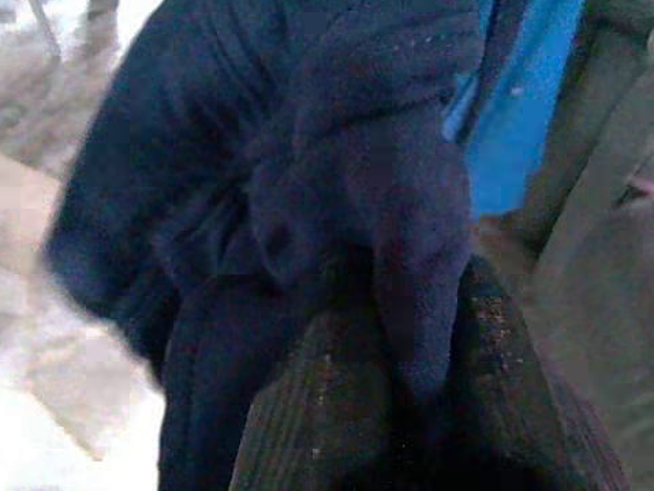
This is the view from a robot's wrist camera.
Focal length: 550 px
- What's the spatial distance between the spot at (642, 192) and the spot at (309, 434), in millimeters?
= 663
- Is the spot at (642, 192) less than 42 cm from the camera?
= no
